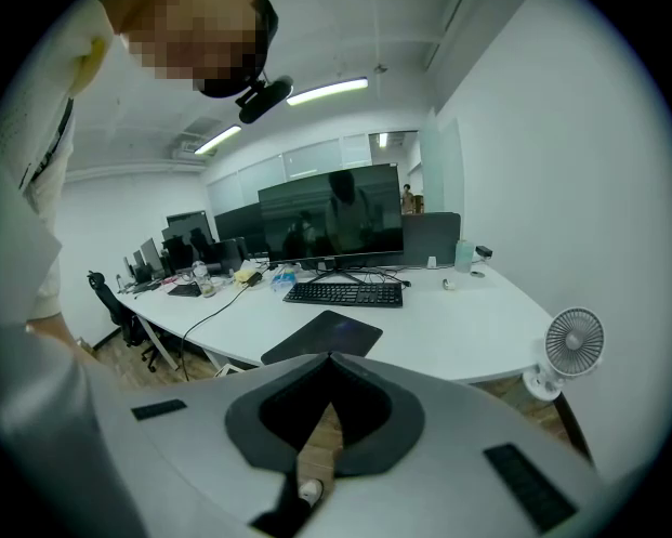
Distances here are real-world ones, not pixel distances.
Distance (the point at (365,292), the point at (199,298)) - 0.882 meters
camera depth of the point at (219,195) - 3.244 meters
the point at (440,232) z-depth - 0.647 meters
